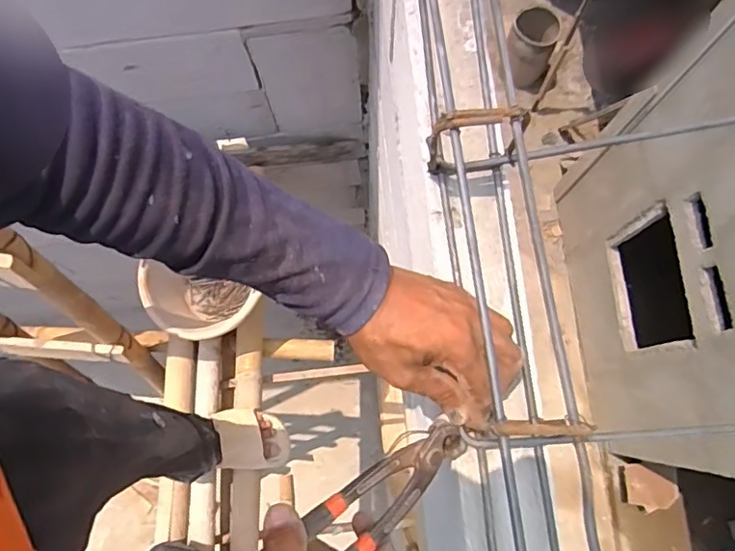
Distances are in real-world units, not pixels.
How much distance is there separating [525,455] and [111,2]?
0.891 meters

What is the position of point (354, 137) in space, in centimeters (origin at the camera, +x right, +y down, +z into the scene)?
(-3.4, -34.7, 141.1)

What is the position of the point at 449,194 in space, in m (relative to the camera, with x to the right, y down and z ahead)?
(0.070, -0.070, 0.481)

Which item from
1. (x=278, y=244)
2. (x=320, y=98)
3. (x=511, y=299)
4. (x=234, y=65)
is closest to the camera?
(x=278, y=244)

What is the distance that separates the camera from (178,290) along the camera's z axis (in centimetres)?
127.9

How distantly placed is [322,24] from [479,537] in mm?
869

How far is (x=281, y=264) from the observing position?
34.7 cm

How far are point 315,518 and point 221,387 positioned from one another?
3.348 ft

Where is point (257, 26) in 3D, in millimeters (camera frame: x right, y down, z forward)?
(-190, -431, 971)

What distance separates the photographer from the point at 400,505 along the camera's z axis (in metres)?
0.401

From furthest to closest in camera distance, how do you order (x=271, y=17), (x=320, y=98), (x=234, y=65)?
1. (x=320, y=98)
2. (x=234, y=65)
3. (x=271, y=17)

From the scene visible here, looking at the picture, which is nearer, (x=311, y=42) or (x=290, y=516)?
(x=290, y=516)

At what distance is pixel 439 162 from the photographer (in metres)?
0.465

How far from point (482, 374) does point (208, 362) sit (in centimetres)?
102.6

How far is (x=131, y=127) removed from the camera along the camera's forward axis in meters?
0.292

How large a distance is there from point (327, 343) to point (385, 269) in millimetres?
996

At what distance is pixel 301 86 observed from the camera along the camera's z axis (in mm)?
1174

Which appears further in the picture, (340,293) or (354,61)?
(354,61)

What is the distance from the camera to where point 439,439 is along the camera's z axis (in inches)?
16.24

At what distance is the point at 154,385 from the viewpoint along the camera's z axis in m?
1.343

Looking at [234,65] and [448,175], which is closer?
[448,175]

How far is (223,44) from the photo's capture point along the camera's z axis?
100.6 cm

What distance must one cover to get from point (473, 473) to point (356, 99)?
991 millimetres
